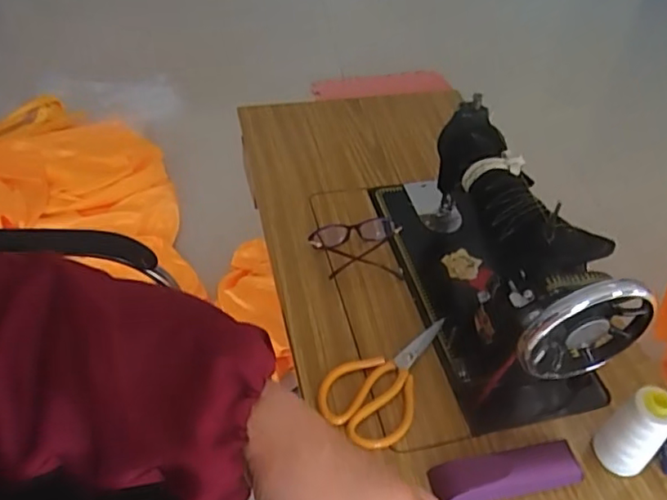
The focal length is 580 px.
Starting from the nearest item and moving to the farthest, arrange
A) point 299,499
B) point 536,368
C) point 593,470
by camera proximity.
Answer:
point 299,499
point 536,368
point 593,470

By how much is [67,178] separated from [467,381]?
61.15 inches

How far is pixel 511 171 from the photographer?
0.67 m

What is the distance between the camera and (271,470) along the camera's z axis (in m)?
0.26

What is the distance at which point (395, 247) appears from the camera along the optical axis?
2.588 feet

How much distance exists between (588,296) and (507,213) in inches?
5.76

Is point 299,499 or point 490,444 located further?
point 490,444

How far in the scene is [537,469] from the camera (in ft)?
1.83

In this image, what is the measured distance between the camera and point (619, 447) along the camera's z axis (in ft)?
1.83

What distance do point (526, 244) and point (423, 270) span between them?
28.6 cm

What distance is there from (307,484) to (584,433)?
0.47 meters

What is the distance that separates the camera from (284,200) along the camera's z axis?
0.86m

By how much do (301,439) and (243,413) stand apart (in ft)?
0.10

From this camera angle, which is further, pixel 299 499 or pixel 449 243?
pixel 449 243

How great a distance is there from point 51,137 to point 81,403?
1955 mm

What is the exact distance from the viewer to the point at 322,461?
0.866 ft

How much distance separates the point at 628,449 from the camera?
55.2 centimetres

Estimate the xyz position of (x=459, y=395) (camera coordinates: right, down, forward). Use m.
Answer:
(0.145, 0.167, 0.656)

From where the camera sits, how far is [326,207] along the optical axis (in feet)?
2.83

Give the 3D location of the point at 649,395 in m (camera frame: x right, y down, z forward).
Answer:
(0.300, 0.138, 0.535)

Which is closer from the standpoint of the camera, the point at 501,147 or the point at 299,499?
the point at 299,499

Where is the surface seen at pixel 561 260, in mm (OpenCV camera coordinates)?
(218, 10, 541)

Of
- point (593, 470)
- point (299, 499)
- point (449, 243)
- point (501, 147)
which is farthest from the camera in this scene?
point (449, 243)
